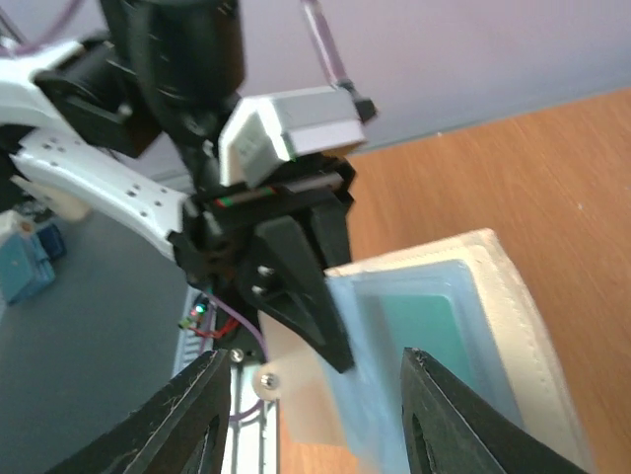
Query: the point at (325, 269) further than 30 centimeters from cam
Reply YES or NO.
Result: NO
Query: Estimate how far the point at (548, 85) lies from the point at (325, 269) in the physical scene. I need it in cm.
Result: 67.8 centimeters
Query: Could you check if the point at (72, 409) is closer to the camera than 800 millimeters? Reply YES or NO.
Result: YES
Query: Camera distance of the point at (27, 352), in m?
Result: 0.555 meters
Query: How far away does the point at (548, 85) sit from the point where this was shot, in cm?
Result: 66.5 centimeters
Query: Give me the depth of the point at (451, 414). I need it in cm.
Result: 6.5 centimeters
